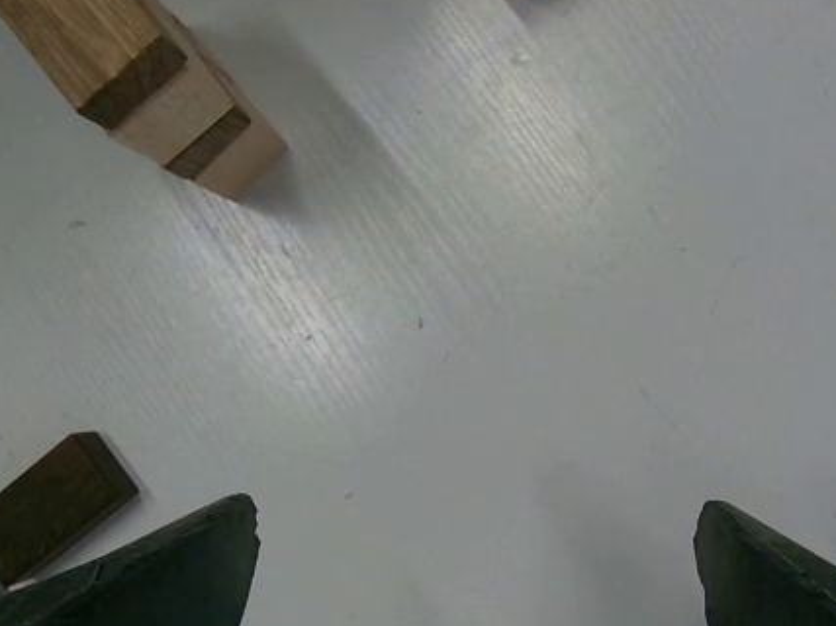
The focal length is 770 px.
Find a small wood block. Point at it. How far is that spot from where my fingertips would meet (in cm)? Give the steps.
Where the fingertips would meet: pixel (473, 515), depth ≈ 14.9 cm
Small wood block: pixel (79, 484), depth ≈ 28.0 cm
Ahead = object depth - fingertip depth = 28.0 - 14.9 = 13.1 cm
Right of the fingertips ≈ -14.9 cm
Down from the fingertips ≈ 0.5 cm
Total distance = sqrt(ahead^2 + right^2 + down^2) = sqrt(13.1^2 + (-14.9)^2 + 0.5^2) = 19.8 cm
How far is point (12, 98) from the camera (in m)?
0.288
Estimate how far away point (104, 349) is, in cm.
29.0
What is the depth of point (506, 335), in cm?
27.4
